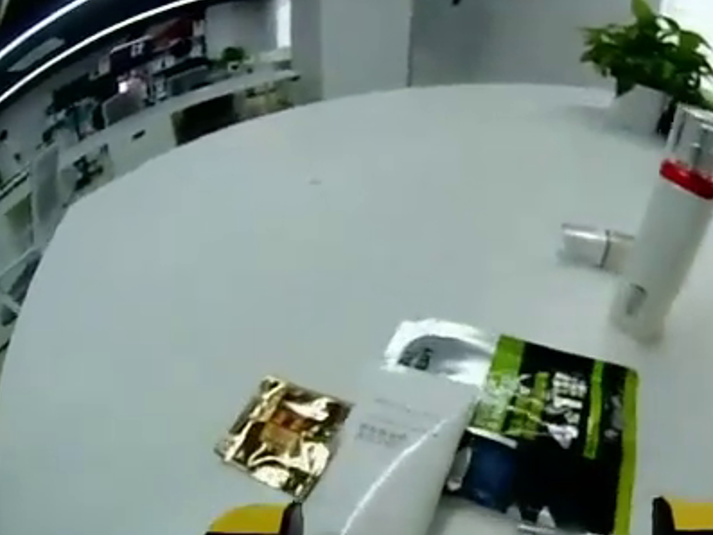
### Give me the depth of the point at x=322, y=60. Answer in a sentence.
The z-distance from the camera to the point at x=322, y=60 is 233.6 centimetres.

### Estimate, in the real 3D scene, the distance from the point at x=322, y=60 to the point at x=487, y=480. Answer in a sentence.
distance from the point at x=322, y=60 to the point at x=487, y=480 is roughly 268.8 centimetres

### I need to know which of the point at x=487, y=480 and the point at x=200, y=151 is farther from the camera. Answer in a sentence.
Of the point at x=487, y=480 and the point at x=200, y=151, the one with the larger depth is the point at x=200, y=151.

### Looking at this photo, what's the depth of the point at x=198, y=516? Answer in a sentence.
The distance from the camera to the point at x=198, y=516 is 16.2 centimetres.

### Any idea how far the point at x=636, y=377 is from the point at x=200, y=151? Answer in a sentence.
The straight-line distance between the point at x=636, y=377 and the point at x=200, y=151 is 84.1 centimetres.

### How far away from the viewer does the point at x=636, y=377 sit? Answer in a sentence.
The camera sees the point at x=636, y=377 at a depth of 18.3 centimetres.

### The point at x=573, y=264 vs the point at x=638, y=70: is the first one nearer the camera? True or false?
true

